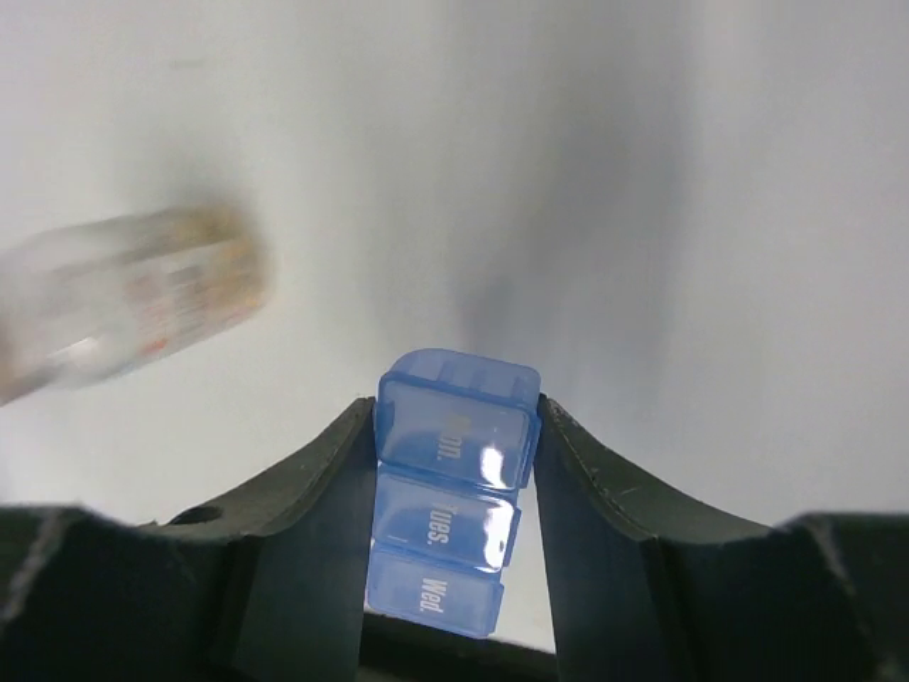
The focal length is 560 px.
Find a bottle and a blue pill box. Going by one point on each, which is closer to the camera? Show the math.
Bottle: pixel (102, 299), depth ≈ 16.4 cm
Blue pill box: pixel (456, 412), depth ≈ 13.3 cm
Compare the depths: 13.3 < 16.4
Closer to the camera: blue pill box
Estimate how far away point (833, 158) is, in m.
0.14
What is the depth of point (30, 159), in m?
0.26
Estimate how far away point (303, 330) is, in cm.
22.5
